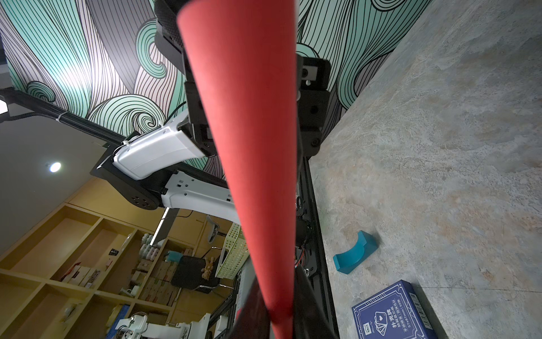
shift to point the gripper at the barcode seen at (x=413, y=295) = 6.3 inches to the right / 5.5 inches down
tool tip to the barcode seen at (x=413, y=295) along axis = 3.0 inches
